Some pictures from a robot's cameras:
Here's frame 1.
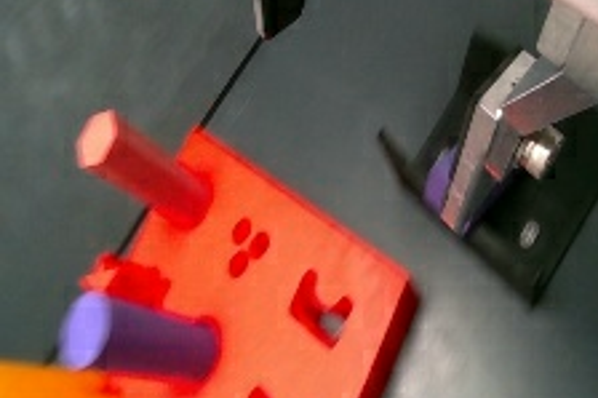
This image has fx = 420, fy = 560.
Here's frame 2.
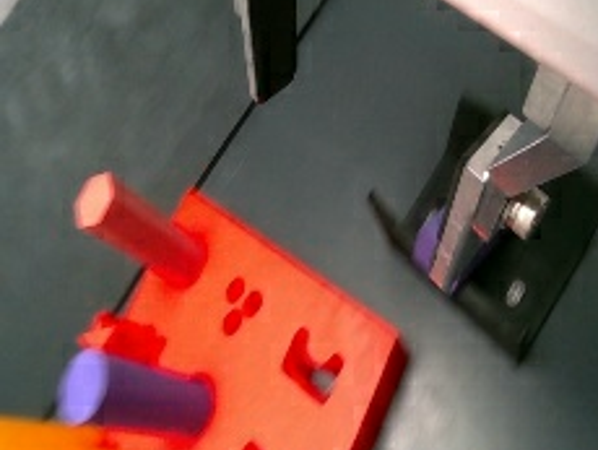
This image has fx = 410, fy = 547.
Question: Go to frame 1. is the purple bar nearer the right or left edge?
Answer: left

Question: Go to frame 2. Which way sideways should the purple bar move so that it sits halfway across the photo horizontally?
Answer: right

